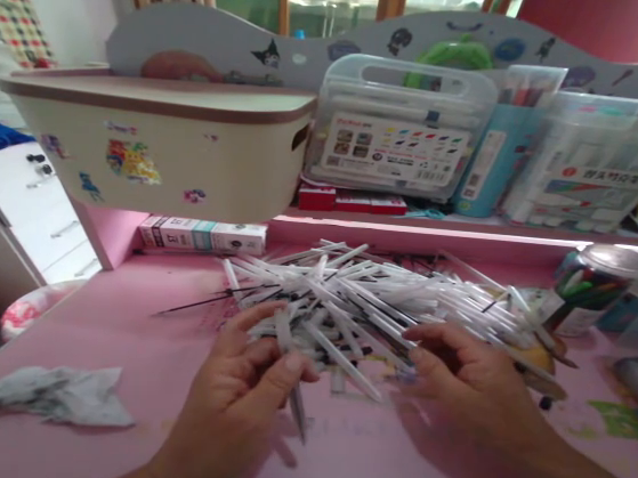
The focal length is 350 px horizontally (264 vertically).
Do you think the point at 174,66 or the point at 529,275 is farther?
the point at 529,275

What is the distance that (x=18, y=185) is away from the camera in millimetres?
807

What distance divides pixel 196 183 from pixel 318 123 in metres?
0.146

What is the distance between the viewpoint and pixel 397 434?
0.958 ft

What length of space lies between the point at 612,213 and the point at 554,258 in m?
0.207

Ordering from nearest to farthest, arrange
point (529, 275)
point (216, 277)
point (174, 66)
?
point (174, 66) < point (216, 277) < point (529, 275)

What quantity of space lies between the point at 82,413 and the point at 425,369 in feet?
0.887

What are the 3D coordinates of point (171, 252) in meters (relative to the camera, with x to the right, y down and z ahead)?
(-0.217, 0.028, 0.525)

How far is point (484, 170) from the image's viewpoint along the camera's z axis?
1.177 ft

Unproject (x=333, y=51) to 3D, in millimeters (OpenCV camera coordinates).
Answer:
(15, -263, 372)

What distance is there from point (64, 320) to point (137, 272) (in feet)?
0.375

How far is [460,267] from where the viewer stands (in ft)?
1.696

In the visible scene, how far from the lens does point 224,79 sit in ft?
1.311

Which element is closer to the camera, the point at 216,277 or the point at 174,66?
the point at 174,66

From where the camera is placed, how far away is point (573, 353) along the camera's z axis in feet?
1.270

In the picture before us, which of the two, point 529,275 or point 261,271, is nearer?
point 261,271

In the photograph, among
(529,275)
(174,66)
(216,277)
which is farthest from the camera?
(529,275)

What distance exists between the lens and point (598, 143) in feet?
0.994

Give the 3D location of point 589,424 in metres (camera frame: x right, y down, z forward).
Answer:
(0.239, 0.219, 0.311)

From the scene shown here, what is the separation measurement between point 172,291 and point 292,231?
0.205m

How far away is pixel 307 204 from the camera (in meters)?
0.376

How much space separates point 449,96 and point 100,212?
1.364 ft

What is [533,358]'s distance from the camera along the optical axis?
37.7 centimetres
